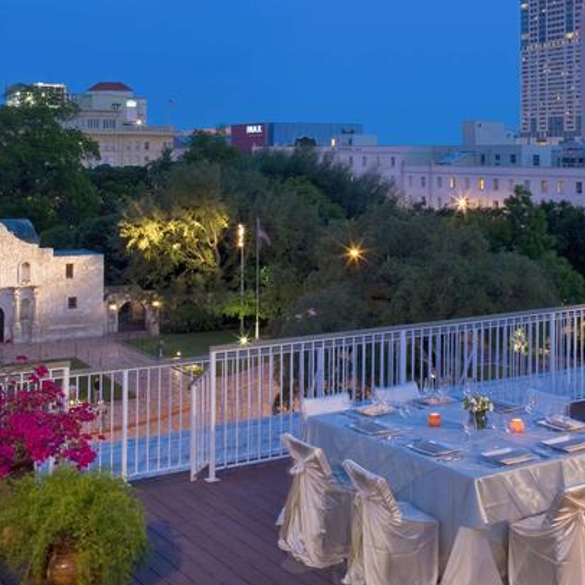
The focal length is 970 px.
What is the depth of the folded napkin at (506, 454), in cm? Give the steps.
Edge pixels: (480, 455), (533, 455)
Actual size ≈ 34.7 cm
Size in the image = 533 − 480 = 53 px
Depth = focal length × actual size ÷ size in the image = 970 × 34.7 ÷ 53 = 635.1 cm
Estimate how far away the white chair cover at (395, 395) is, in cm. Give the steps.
Edge pixels: (375, 399), (419, 390)
Actual size ≈ 38.1 cm
Size in the image = √((419 − 375)² + (399 − 390)²) = 45 px
Depth = focal length × actual size ÷ size in the image = 970 × 38.1 ÷ 45 = 821.3 cm
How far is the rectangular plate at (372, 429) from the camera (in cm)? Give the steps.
Edge pixels: (352, 423), (399, 432)
Actual size ≈ 35.0 cm
Size in the image = √((399 − 352)² + (432 − 423)²) = 48 px
Depth = focal length × actual size ÷ size in the image = 970 × 35.0 ÷ 48 = 707.3 cm
